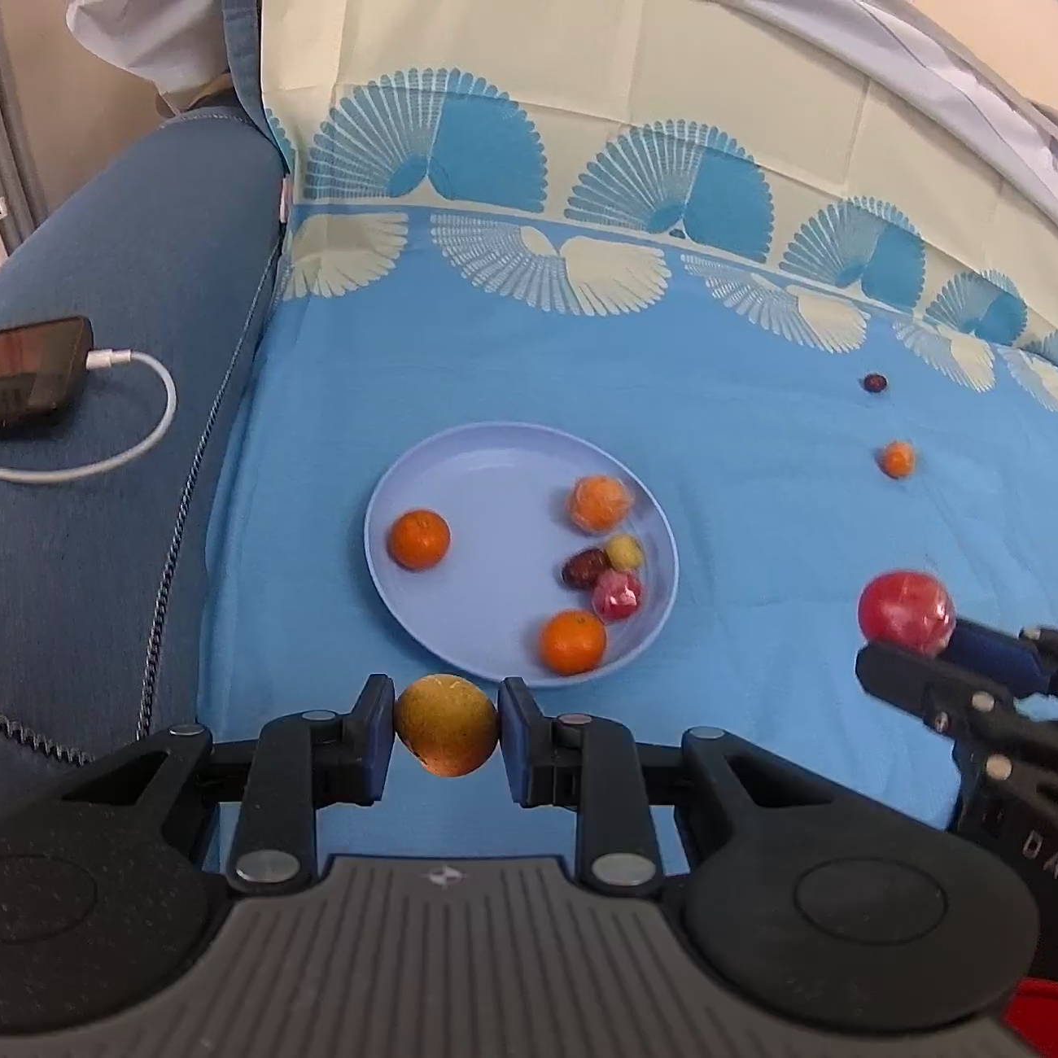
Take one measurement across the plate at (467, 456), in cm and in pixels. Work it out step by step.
True size ≈ 20.0 cm
Edge pixels: (365, 534), (679, 572)
Size in the image = √((679 - 365)² + (572 - 534)²) = 316 px
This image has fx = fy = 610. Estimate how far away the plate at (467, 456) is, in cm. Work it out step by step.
Distance from the camera = focal length · true size / size in the image = 610 · 20.0 / 316 = 38.6 cm
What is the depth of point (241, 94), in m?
0.492
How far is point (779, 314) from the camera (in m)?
0.607
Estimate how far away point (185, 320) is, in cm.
35.5
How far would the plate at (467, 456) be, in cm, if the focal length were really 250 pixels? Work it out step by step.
Distance from the camera = focal length · true size / size in the image = 250 · 20.0 / 316 = 15.8 cm
